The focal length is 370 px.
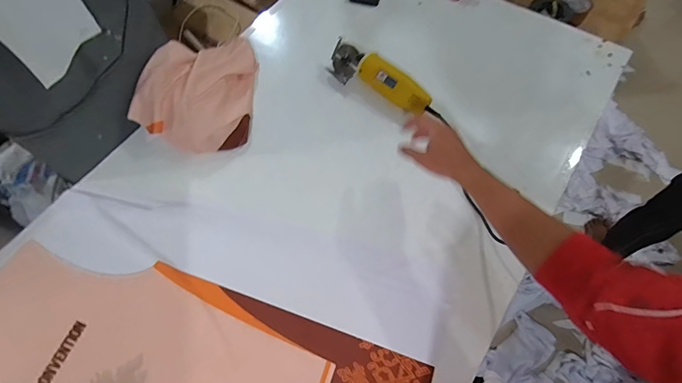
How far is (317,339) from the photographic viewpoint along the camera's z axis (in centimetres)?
59.4

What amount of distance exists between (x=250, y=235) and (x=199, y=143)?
216mm

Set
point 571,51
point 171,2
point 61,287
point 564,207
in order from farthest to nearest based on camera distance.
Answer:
point 171,2
point 564,207
point 571,51
point 61,287

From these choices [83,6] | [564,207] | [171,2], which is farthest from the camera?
[171,2]

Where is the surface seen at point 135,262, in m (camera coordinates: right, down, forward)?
(-0.357, 0.124, 0.642)

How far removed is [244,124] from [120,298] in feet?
1.270

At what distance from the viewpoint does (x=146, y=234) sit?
2.174ft

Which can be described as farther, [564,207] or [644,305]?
[564,207]

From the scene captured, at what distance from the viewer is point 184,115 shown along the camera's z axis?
71.1 centimetres

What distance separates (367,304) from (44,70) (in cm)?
61.0

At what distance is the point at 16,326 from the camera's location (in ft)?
1.958

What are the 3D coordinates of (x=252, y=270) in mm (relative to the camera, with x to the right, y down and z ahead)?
(-158, 141, 659)

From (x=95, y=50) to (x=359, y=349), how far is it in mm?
653

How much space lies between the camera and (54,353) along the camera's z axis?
0.590 metres

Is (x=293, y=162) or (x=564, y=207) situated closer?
(x=293, y=162)

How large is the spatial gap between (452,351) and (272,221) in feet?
1.225

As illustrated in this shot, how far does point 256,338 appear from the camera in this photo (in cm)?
59.4

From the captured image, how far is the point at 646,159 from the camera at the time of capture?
156.3 centimetres

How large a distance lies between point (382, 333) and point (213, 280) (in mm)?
302

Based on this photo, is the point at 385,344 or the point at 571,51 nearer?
the point at 385,344

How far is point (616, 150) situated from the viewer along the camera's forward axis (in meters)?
1.590

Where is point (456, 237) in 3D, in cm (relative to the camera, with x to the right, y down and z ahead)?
(20.6, 8.2, 66.2)

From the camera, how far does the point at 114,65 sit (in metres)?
0.652
